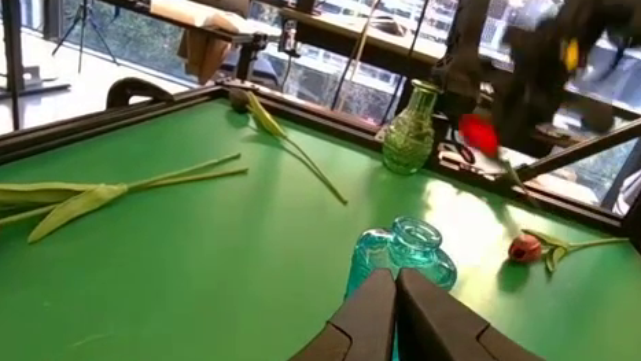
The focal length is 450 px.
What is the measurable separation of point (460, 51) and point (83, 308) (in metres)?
0.582

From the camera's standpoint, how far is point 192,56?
8.566 feet

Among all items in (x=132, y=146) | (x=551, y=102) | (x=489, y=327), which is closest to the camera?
(x=489, y=327)

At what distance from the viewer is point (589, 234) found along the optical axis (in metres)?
0.652

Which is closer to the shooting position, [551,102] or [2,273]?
[2,273]

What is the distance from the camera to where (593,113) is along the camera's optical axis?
0.436 meters

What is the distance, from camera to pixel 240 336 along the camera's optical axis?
0.960 ft

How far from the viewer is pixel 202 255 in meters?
0.364

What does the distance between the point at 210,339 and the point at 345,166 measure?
38.9 centimetres

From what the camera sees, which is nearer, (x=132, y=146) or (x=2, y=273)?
(x=2, y=273)

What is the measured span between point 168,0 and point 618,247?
1980 mm

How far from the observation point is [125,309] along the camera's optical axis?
11.46 inches

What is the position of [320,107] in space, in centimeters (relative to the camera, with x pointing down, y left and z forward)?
(-13.5, -0.2, 84.9)

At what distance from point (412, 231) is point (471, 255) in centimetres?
24.0

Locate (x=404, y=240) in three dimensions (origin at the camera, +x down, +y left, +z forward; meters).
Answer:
(0.037, -0.052, 0.270)

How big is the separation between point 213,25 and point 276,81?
811 mm

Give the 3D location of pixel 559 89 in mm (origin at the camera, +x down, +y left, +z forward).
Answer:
(-92, -242, 439)

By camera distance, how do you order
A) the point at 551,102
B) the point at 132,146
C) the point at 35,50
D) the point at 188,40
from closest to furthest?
the point at 551,102 → the point at 132,146 → the point at 188,40 → the point at 35,50

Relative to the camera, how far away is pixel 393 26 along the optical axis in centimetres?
130.1

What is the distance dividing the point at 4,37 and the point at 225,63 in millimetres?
1104

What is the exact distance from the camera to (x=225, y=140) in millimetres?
607

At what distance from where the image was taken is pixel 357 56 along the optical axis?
1.064 meters

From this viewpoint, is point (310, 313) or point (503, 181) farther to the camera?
point (503, 181)
